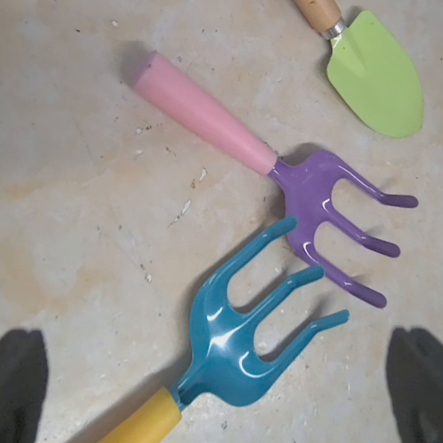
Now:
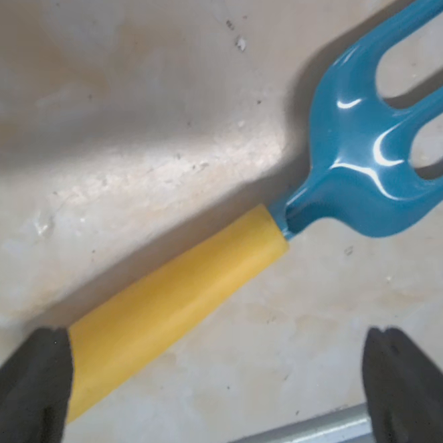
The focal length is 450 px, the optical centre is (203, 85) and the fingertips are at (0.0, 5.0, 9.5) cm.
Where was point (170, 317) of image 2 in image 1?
out of view
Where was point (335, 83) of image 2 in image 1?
[204, 299]
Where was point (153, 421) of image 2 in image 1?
out of view
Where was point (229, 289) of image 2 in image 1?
out of view
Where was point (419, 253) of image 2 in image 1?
[272, 424]
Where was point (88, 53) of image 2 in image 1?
[58, 288]
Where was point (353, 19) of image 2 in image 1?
[212, 260]
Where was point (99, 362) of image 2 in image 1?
out of view
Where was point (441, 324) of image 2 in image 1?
out of view
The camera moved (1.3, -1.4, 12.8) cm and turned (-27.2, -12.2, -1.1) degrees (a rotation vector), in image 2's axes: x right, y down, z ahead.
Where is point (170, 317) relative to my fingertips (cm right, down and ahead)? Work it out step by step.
In image 1: out of view, so can't triangulate
Depth by eye ≈ 14.9 cm
Right of the camera ≈ -1.1 cm
Down from the camera ≈ 7.2 cm
Offset = (right, down, depth) − fingertips = (-1.1, 7.2, 14.9) − (0.0, 5.0, 9.5) = (-1.1, 2.2, 5.4) cm
Between the fingers? no
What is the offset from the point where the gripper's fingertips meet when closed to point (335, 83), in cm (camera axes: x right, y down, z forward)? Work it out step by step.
In image 1: (204, 299)
Lens distortion: small
With the camera's turn undone = (204, 299) rotated by (27.2, 12.2, 1.1) degrees = (296, 73)
Parallax in x = 296 − 335 = -39 px
Pixels from centre = 296 − 203 = 93 px
Depth = (focal length × move right − pixels from centre × move ahead) / parallax = (450 × 1.3 − 93 × 12.8) / (-39) = (585 − 1190.4) / (-39) = -605.4 / (-39) = 15.5 cm
Right of the camera = (x − centre x) × depth / focal length = (335 − 203) × 15.5 / 450 = 4.5 cm
Down from the camera = (y − centre y) × depth / focal length = (83 − 85) × 15.5 / 450 = -0.1 cm
Offset = (right, down, depth) − fingertips = (4.5, -0.1, 15.5) − (0.0, 5.0, 9.5) = (4.5, -5.1, 6.0) cm
Between the fingers? no
